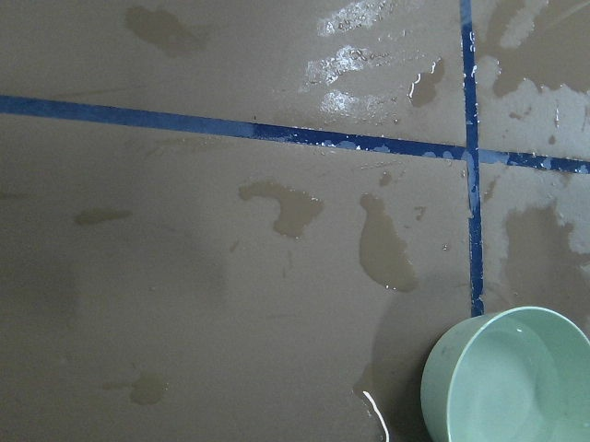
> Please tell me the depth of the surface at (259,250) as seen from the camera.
That's 25.5 centimeters.
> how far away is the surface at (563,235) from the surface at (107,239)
Somewhere around 31.8 centimeters.
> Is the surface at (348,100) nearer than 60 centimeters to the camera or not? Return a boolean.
True
